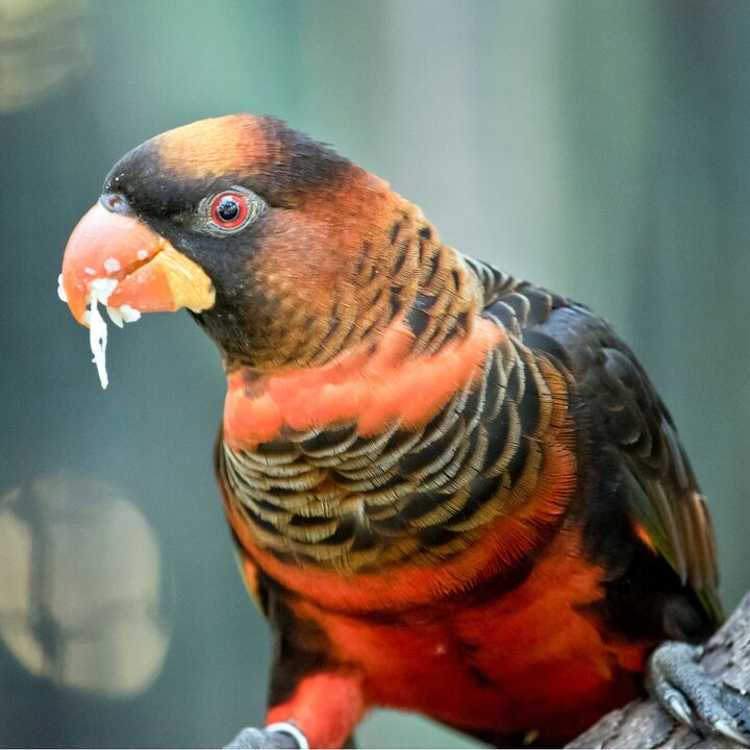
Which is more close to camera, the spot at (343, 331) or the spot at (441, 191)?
the spot at (343, 331)
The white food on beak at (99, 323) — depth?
195 mm
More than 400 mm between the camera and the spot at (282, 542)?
no
